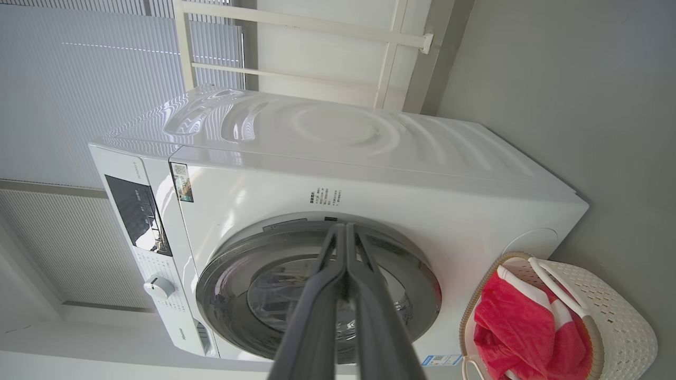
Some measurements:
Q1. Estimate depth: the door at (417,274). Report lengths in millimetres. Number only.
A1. 449

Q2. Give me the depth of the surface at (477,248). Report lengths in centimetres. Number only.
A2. 48.2

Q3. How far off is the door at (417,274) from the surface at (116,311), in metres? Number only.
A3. 2.453

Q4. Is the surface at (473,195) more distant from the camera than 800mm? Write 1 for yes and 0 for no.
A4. 0

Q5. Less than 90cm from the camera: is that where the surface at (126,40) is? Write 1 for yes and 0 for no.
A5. 0

